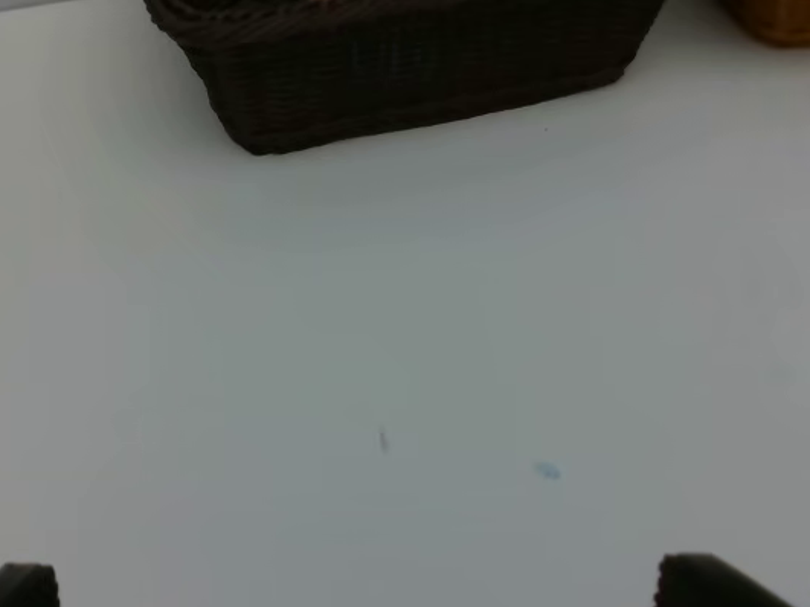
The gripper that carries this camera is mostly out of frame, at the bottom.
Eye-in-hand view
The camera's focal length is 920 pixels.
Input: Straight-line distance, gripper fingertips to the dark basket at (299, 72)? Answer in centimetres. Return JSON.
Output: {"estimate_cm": 36.4}
